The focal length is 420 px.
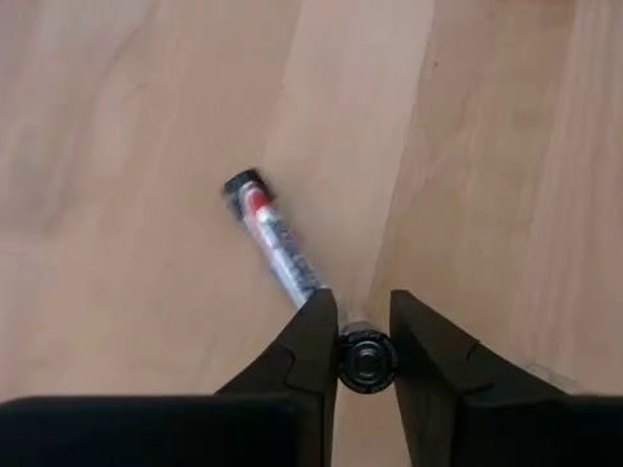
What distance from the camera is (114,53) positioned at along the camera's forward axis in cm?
15.4

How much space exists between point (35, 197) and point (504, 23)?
0.175 meters

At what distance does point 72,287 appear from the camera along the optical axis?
0.148 m

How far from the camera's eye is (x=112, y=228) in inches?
5.85

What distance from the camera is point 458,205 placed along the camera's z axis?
13.9 cm

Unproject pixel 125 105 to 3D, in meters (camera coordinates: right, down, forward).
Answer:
(-0.066, -0.045, 0.152)

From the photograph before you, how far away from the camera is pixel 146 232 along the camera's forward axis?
14.8cm

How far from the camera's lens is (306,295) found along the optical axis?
0.128 meters

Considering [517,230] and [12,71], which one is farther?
[12,71]

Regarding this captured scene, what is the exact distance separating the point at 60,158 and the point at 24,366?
0.239 ft

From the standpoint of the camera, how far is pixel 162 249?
147 millimetres

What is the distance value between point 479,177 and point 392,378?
82mm

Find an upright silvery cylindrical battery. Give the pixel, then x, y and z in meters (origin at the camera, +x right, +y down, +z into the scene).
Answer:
[364,361], at (0.011, 0.027, 0.087)

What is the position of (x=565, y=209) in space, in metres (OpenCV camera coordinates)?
(0.085, -0.008, 0.136)

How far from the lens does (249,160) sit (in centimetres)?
14.6

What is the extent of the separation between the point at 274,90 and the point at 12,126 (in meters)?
0.095
